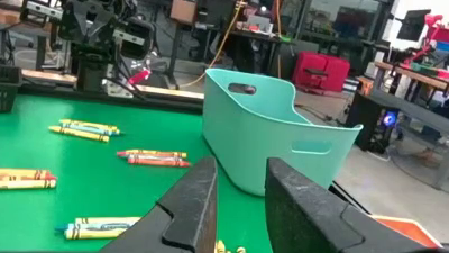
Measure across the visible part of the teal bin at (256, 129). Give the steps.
Actual span: about 24.4 cm
Edges: (204, 102), (336, 174)
Span in the image = sqrt((336 - 204)^2 + (174 - 102)^2) = 150 px
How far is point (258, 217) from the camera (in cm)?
45.7
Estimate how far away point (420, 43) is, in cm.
386.3
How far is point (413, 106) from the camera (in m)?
3.368
